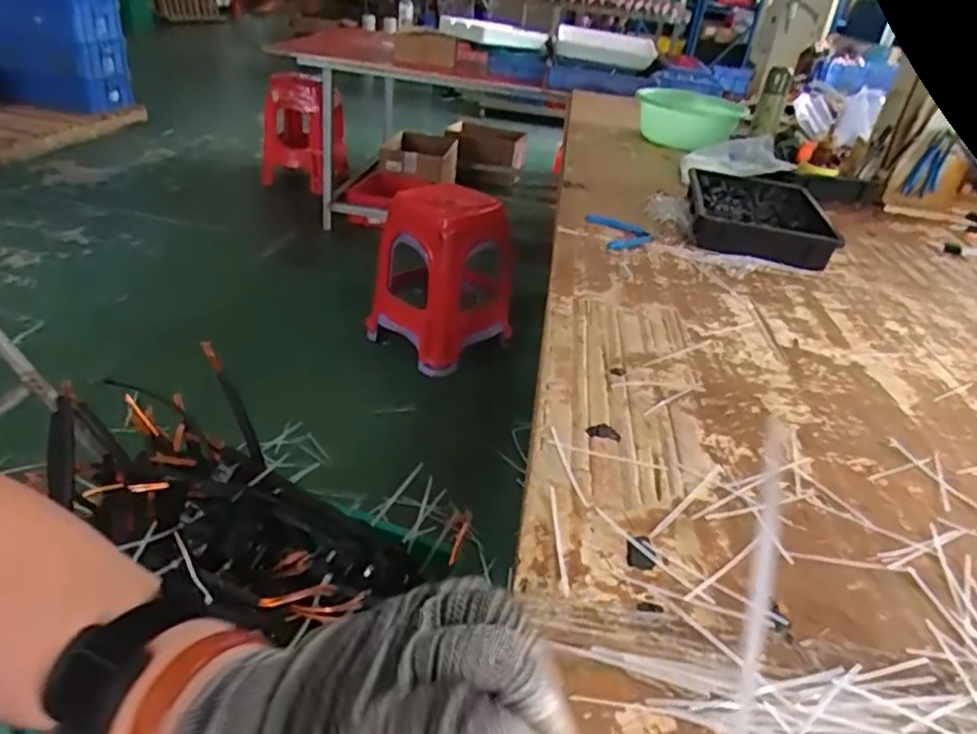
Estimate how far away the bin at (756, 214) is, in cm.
128.0
